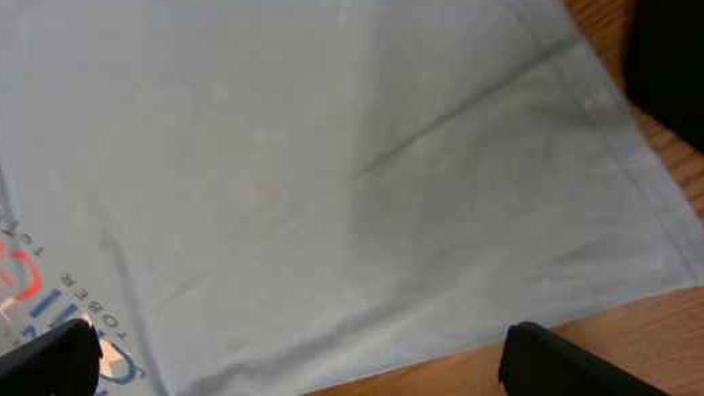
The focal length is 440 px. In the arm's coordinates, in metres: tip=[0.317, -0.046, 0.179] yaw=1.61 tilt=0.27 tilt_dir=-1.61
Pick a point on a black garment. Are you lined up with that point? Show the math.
Black garment: pixel (680, 54)
Spot straight below the gripper: (384, 122)
Error right in the picture ≈ 0.134 m
Error up in the picture ≈ 0.045 m
Picture right, in the arm's axes = (cos(yaw), sin(yaw)) = (cos(1.61), sin(1.61)) = (-0.039, 0.999)
Picture up, in the arm's axes = (-sin(yaw), cos(yaw)) = (-0.999, -0.039)
Move = error right · picture right + error up · picture up = 0.134 · (-0.039, 0.999) + 0.045 · (-0.999, -0.039) = (-0.050, 0.132) m
New position = tip + move = (0.317, -0.046) + (-0.050, 0.132) = (0.267, 0.086) m
Distance to move = √((-0.050)² + 0.132²) = 0.141 m
Lined up (within 0.02 m)? 0.141 ≥ 0.02, so no
